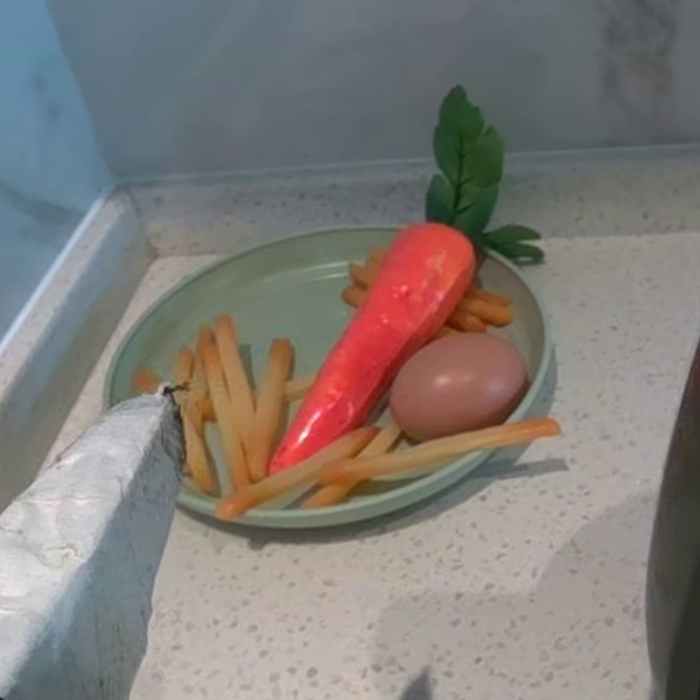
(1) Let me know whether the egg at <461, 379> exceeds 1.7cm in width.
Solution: Yes.
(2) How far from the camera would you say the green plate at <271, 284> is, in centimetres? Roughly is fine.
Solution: 44cm from the camera.
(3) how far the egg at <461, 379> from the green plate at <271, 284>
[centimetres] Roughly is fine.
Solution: I'd say 15cm.
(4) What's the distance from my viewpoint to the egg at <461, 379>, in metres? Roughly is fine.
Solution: Approximately 0.34m.
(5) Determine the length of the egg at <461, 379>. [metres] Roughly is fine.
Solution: around 0.06m
